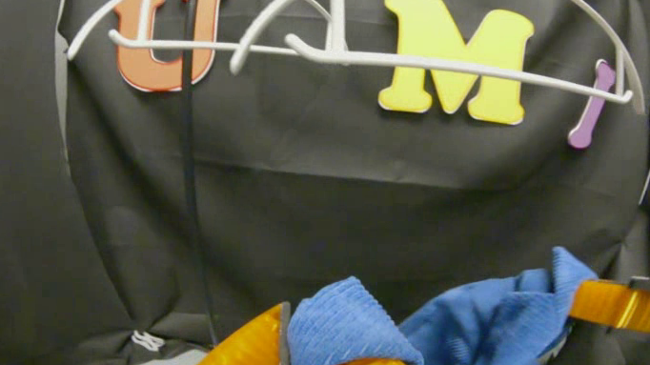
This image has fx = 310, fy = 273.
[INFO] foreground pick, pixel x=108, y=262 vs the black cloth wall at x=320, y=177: black cloth wall at x=320, y=177
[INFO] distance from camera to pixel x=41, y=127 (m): 0.454
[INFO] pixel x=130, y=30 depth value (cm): 47.5
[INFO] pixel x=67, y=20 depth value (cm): 42.0
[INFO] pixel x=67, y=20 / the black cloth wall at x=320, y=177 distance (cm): 75.8
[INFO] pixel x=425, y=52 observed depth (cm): 51.4
